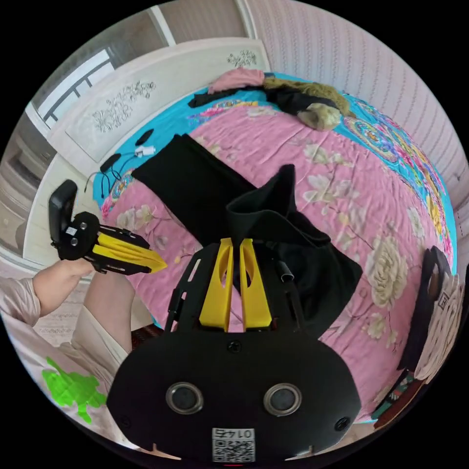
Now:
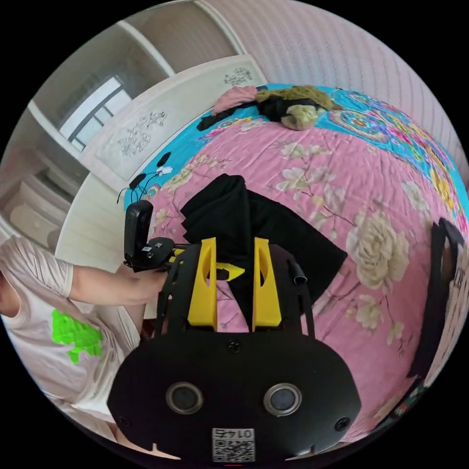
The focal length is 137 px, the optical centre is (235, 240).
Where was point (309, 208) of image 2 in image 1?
[337, 227]
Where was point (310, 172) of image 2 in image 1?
[336, 184]
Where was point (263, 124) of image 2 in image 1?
[274, 113]
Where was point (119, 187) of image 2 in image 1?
[88, 170]
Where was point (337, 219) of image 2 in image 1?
[360, 241]
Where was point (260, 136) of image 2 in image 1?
[273, 126]
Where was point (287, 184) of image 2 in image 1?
[315, 195]
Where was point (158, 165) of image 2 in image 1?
[137, 144]
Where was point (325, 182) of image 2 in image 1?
[349, 199]
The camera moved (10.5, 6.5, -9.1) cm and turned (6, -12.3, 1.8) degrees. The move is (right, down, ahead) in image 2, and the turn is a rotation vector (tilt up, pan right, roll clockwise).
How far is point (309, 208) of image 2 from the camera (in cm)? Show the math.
In image 1: (337, 227)
Lens distortion: too large to triangulate
Estimated depth ~ 30.3 cm
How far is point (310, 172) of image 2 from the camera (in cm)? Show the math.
In image 1: (336, 184)
Lens distortion: too large to triangulate
Estimated depth ~ 33.4 cm
